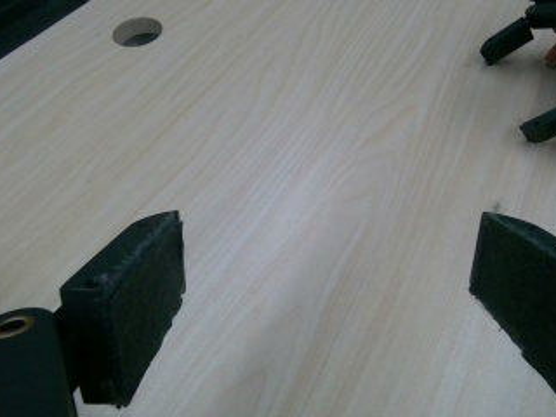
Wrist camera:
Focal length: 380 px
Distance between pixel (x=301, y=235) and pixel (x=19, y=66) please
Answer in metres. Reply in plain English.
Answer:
The real-world distance between pixel (x=301, y=235) and pixel (x=19, y=66) is approximately 0.32 m.
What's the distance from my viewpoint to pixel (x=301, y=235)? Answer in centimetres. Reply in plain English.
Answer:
Relative to the camera, pixel (x=301, y=235) sits at a depth of 26 cm.
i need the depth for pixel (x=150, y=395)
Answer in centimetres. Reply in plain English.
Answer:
The estimated depth of pixel (x=150, y=395) from the camera is 21 cm.
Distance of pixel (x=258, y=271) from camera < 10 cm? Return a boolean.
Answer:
False
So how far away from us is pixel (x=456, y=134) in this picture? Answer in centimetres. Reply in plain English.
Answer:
From where the picture was taken, pixel (x=456, y=134) is about 30 cm away.
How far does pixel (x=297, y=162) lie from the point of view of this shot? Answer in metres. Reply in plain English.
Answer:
Pixel (x=297, y=162) appears at a camera distance of 0.29 m.
